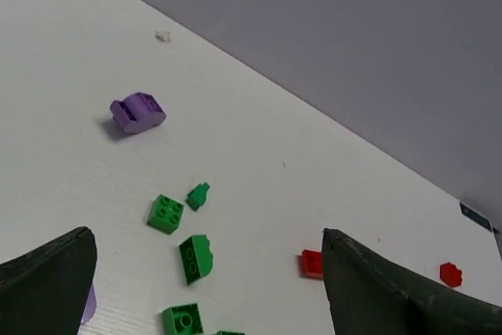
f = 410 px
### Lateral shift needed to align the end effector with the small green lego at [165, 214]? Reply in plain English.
Estimate: 0.057 meters left.

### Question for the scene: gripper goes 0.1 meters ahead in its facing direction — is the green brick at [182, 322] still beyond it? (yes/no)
no

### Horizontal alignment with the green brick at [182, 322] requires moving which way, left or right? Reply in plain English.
Left!

